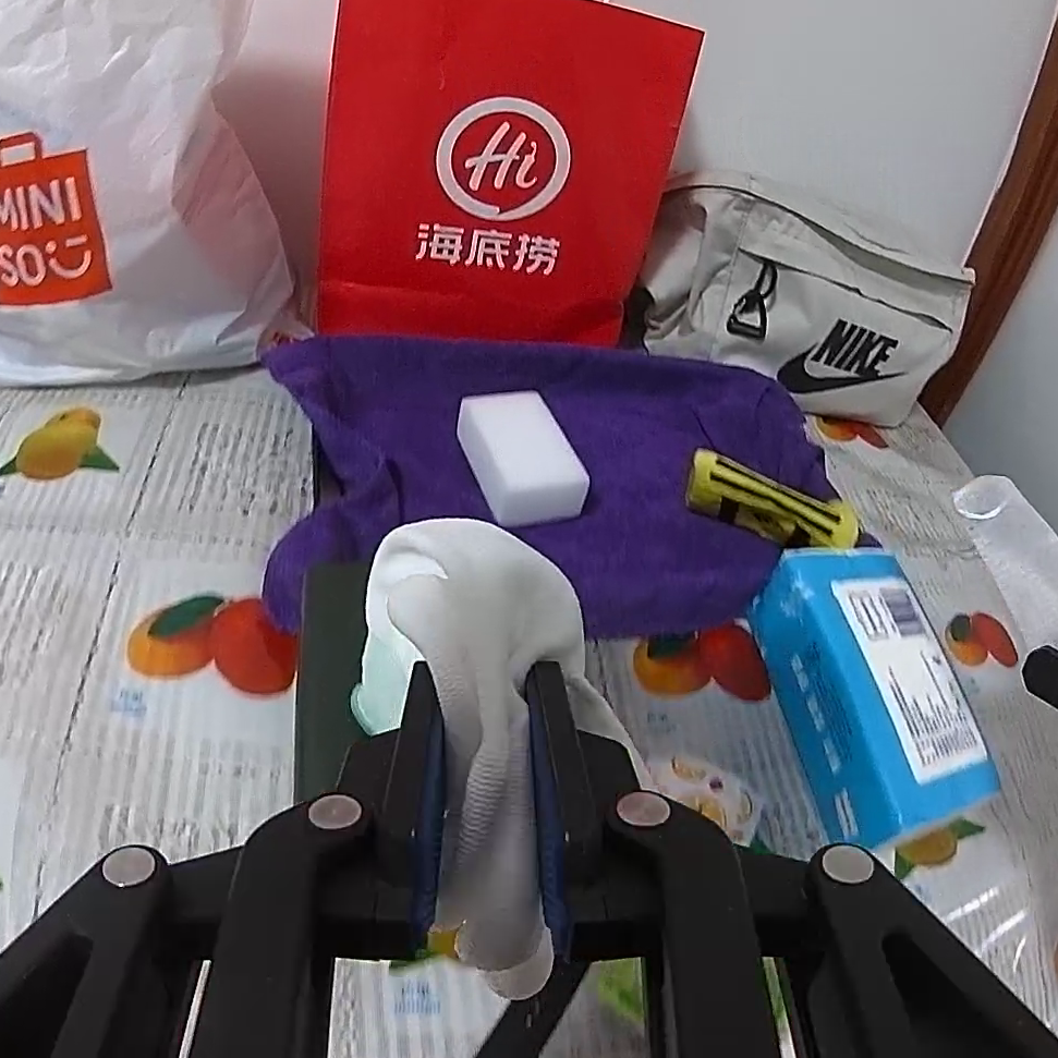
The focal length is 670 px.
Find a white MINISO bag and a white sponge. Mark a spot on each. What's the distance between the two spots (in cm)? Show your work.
White MINISO bag: at (89, 168), depth ~ 26.8 cm
White sponge: at (522, 459), depth ~ 36.1 cm
Difference across the image ~ 26.8 cm
Depth difference = 36.1 - 26.8 = 9.3 cm
Distance = sqrt(difference across the image**2 + depth difference**2) = sqrt(26.8**2 + 9.3**2) = 28.4 cm
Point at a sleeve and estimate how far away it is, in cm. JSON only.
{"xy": [1037, 582], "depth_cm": 18.4}
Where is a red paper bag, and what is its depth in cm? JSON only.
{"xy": [503, 159], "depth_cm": 38.3}
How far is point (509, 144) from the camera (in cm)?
37.5
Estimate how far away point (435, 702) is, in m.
0.100
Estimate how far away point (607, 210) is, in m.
0.415
